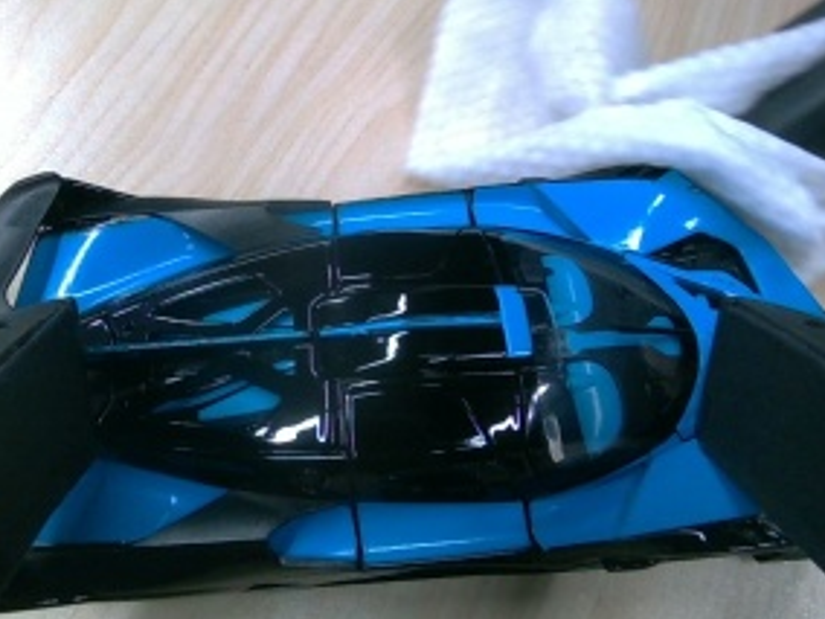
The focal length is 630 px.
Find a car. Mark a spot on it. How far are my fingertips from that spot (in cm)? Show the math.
Where the fingertips would meet: at (385, 323), depth ≈ 11.4 cm
Car: at (396, 373), depth ≈ 8.4 cm
Forward = object depth − fingertip depth = 8.4 − 11.4 = -3.0 cm
Right of the fingertips ≈ -0.1 cm
Down from the fingertips ≈ 0.5 cm
Total distance = √(forward² + right² + down²) = √((-3.0)² + (-0.1)² + 0.5²) = 3.0 cm
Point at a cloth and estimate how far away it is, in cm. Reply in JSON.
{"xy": [547, 106], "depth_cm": 14.1}
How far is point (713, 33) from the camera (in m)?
0.17
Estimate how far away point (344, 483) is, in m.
0.08
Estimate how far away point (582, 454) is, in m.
0.08
